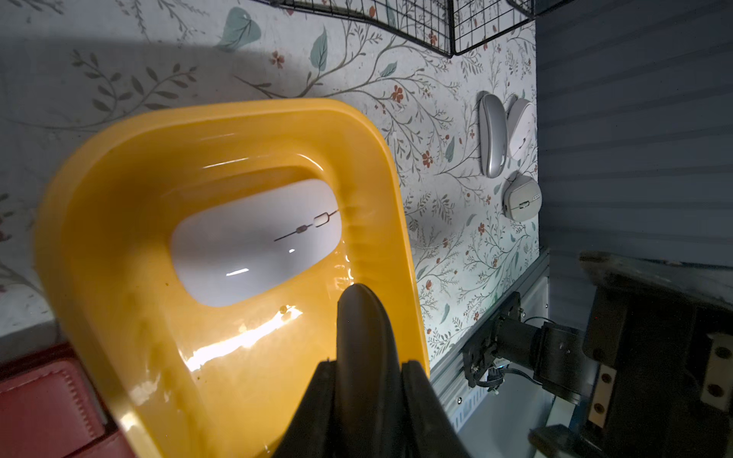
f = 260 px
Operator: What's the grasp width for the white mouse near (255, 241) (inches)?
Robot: 2.2 inches
